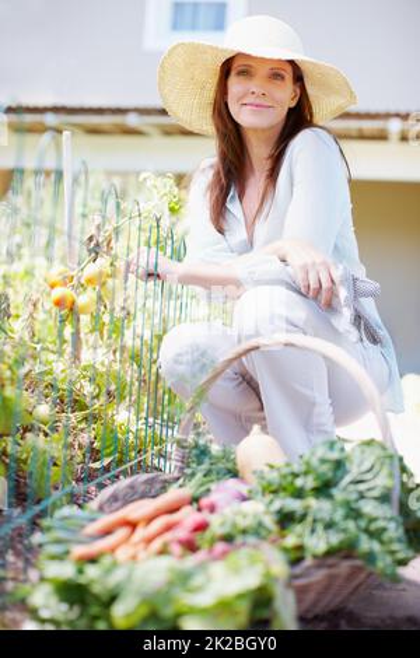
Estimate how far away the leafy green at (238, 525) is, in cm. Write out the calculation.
Edge pixels: (199, 536), (279, 530)
True size ≈ 13.0 cm
Apparent size = √((279 - 199)² + (536 - 530)²) = 80 px
Focal length ≈ 1360 px
Depth = focal length × true size / apparent size = 1360 × 13.0 / 80 = 221.0 cm
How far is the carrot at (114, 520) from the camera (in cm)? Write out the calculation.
Edge pixels: (83, 534), (153, 500)
True size ≈ 13.1 cm
Apparent size = √((153 - 83)² + (534 - 500)²) = 78 px
Depth = focal length × true size / apparent size = 1360 × 13.1 / 78 = 228.4 cm
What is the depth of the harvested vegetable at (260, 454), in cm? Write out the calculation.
Edge pixels: (237, 469), (278, 443)
True size ≈ 9.1 cm
Apparent size = √((278 - 237)² + (469 - 443)²) = 49 px
Depth = focal length × true size / apparent size = 1360 × 9.1 / 49 = 252.6 cm
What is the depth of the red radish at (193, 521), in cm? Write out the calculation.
Edge pixels: (180, 523), (208, 523)
True size ≈ 4.8 cm
Apparent size = 208 - 180 = 28 px
Depth = focal length × true size / apparent size = 1360 × 4.8 / 28 = 233.1 cm
